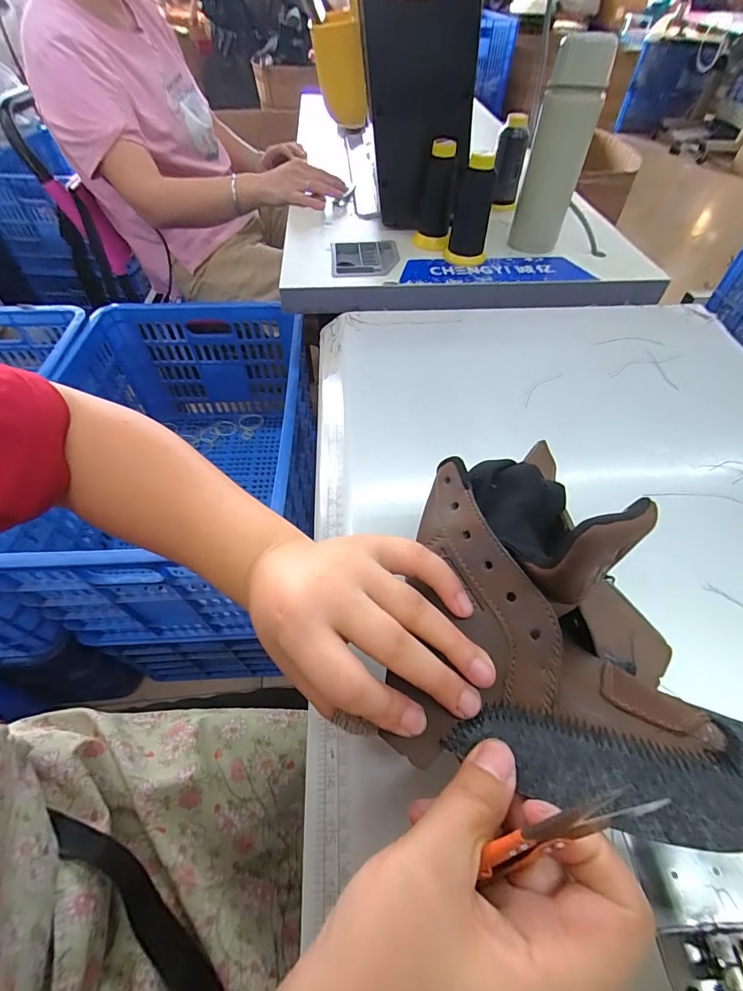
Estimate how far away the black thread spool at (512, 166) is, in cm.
68.9
